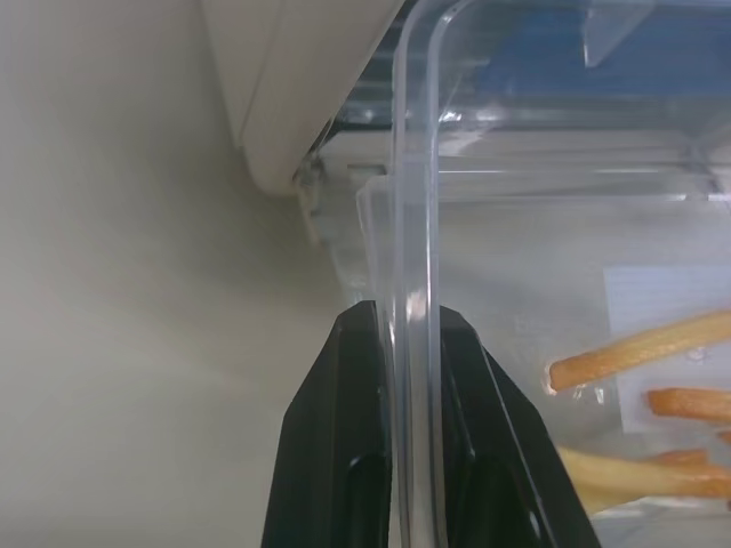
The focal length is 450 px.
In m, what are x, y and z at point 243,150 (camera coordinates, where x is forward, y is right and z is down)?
(0.160, -0.043, -0.045)

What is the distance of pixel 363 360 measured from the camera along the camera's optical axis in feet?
0.23

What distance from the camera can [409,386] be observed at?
7.1 centimetres

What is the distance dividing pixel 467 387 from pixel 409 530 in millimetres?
27

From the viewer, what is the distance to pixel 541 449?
0.06 m

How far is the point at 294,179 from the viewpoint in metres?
0.15

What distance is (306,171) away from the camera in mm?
153

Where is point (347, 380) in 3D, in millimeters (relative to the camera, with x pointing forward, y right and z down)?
(68, -3, 16)

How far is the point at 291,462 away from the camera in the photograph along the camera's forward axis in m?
0.06

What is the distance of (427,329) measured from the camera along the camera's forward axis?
0.08 metres

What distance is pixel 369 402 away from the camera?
0.07m

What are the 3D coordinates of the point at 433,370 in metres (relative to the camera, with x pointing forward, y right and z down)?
(0.071, 0.011, 0.015)

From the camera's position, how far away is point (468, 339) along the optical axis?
0.248ft
